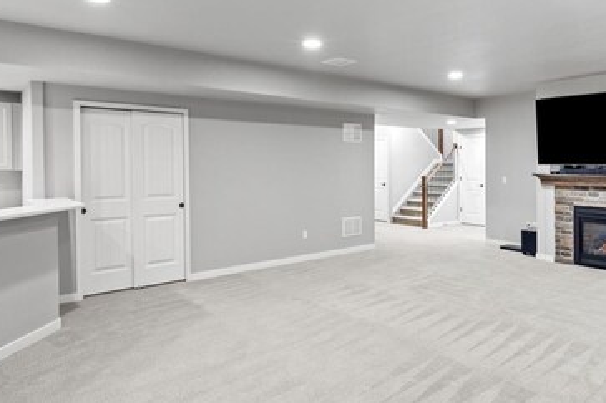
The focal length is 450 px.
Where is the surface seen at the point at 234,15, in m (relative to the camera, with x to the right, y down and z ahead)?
(-0.54, -1.49, 3.51)

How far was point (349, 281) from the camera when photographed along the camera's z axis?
18.2ft

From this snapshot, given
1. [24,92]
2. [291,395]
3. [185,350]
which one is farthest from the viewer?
[24,92]

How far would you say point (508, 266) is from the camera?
6.19 metres

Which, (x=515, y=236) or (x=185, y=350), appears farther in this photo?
(x=515, y=236)

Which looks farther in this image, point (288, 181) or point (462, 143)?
point (462, 143)

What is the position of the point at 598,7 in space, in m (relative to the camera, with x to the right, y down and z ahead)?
(2.27, -1.49, 3.26)

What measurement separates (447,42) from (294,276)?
3.32m

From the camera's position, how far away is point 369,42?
426cm

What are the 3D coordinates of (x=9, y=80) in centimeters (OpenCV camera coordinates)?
(-283, -119, 440)

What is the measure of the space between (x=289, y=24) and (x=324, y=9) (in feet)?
1.49

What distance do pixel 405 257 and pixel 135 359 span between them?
4417 mm

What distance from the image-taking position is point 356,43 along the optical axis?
4.31 metres

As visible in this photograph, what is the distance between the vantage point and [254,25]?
376cm

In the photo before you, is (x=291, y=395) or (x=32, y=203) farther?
(x=32, y=203)

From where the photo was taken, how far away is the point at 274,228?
6374 millimetres

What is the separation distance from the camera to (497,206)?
25.6 ft

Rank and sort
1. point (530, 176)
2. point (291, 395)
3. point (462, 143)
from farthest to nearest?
point (462, 143), point (530, 176), point (291, 395)

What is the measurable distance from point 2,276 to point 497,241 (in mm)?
7170

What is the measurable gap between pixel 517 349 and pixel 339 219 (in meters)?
3.88

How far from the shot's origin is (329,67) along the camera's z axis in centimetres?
532

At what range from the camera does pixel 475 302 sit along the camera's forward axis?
4616 mm

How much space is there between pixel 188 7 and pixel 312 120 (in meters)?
3.46
